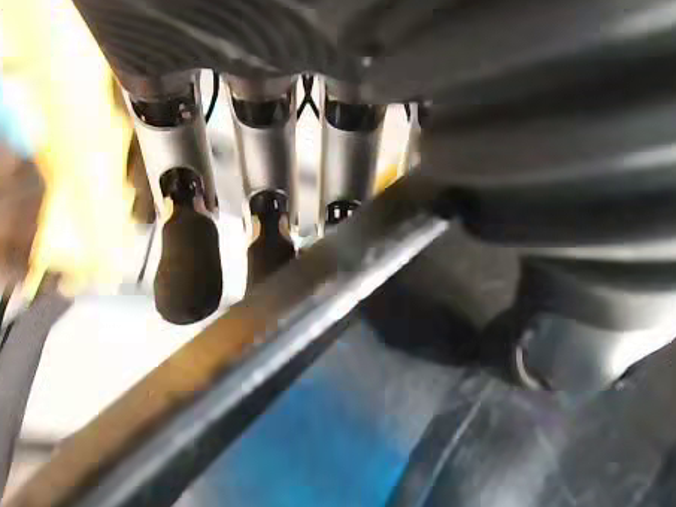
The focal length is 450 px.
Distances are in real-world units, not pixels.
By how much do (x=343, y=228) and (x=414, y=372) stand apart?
3.1cm

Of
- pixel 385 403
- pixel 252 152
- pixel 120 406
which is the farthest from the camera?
pixel 252 152

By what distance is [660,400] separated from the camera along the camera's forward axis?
16.2cm

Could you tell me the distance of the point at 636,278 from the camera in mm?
64

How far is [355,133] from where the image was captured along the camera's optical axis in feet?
0.454

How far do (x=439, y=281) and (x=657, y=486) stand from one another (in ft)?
0.515

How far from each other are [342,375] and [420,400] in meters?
0.023

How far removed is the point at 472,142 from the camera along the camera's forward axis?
0.066m

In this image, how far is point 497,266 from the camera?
0.297ft

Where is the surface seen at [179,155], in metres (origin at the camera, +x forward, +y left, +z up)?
(0.131, 0.047, 0.029)

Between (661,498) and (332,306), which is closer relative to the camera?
(332,306)

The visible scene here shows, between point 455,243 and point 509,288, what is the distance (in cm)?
1.8

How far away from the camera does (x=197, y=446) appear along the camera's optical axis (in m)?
0.059

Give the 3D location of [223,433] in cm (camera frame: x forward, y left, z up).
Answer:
(6.2, 1.6, -2.6)

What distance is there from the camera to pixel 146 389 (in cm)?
6.0

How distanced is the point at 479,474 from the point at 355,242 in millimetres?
69

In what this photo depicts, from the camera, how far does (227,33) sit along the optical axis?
0.268ft

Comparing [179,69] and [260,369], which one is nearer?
[260,369]

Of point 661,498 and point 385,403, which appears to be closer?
point 385,403

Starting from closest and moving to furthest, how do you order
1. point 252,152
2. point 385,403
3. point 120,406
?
point 120,406 → point 385,403 → point 252,152

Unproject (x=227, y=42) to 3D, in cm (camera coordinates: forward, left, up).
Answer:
(8.4, 2.0, 3.9)

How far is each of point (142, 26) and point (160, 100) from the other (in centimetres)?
3.0

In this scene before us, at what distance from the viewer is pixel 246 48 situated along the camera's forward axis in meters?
0.085
